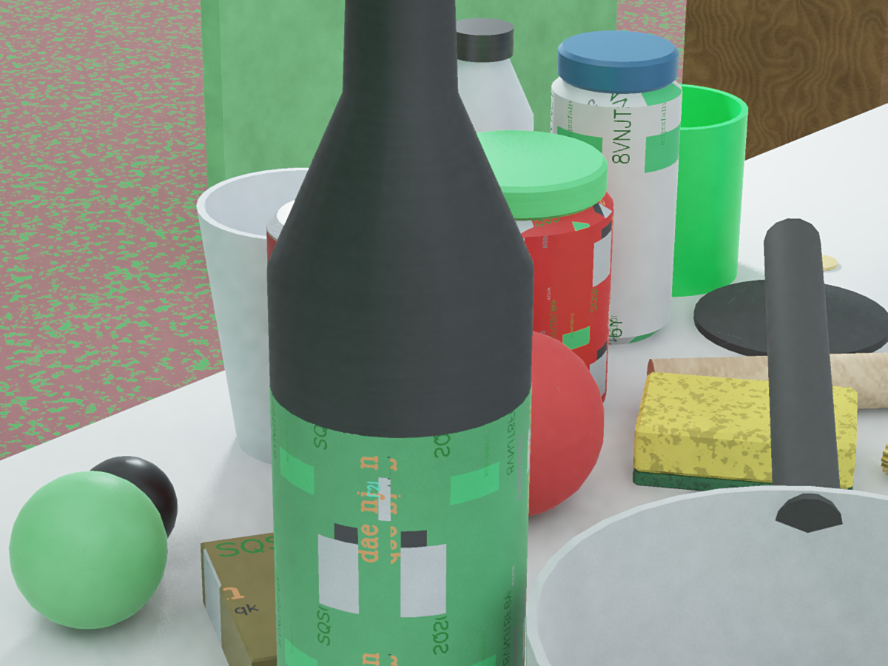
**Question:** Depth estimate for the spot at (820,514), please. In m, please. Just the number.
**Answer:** 0.692

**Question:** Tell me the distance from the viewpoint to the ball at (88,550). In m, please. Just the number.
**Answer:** 0.761

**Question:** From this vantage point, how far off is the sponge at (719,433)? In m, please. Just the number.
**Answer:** 0.885

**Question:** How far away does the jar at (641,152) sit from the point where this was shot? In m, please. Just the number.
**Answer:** 0.989

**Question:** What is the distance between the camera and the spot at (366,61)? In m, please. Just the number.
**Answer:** 0.583

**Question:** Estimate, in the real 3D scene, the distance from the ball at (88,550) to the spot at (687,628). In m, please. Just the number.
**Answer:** 0.212

